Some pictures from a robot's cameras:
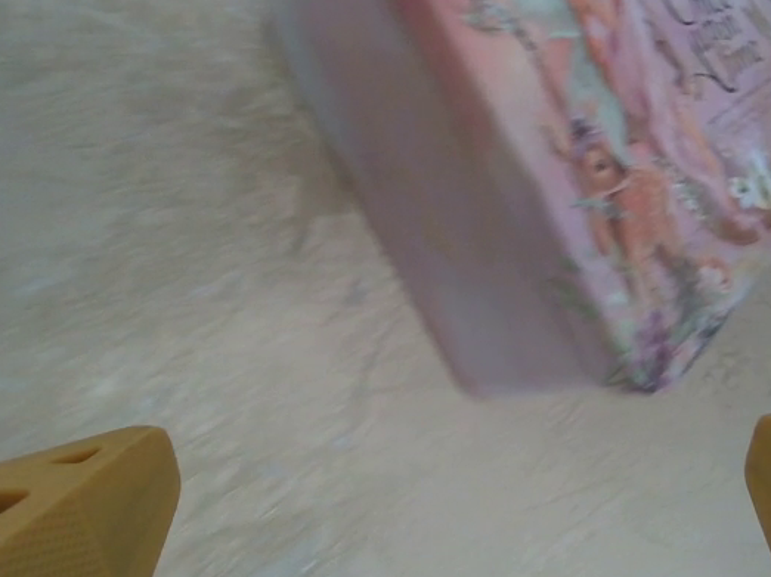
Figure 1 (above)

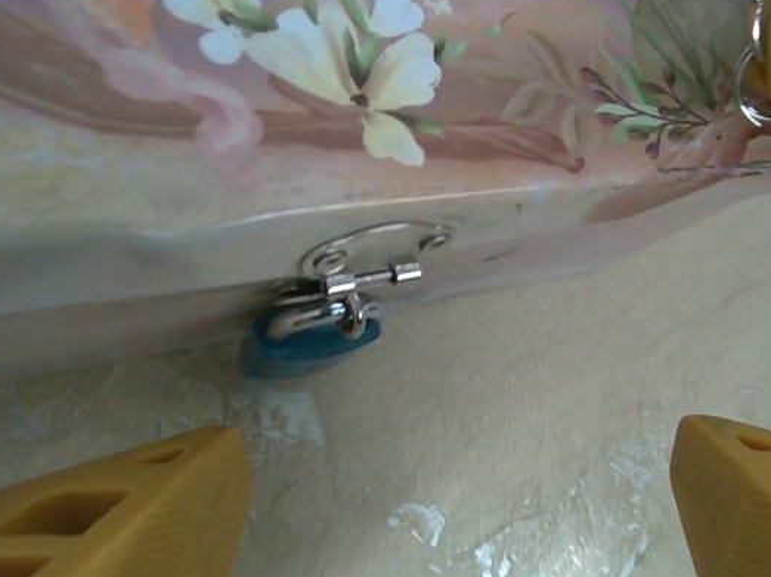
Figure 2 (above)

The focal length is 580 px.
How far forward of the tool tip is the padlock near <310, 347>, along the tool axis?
Around 19 mm
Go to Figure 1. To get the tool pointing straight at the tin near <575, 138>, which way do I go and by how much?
35 mm right / 24 mm up
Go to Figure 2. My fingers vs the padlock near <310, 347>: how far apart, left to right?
27 mm left
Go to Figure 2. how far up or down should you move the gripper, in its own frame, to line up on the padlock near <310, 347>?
5 mm up
